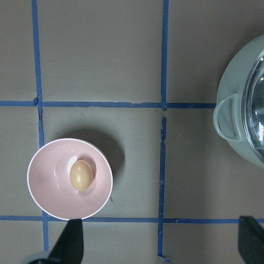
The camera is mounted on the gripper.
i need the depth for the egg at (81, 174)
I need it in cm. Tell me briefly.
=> The egg at (81, 174) is at a depth of 47.4 centimetres.
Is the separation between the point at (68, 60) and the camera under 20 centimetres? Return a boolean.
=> False
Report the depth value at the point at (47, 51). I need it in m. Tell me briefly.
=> The point at (47, 51) sits 0.480 metres from the camera.
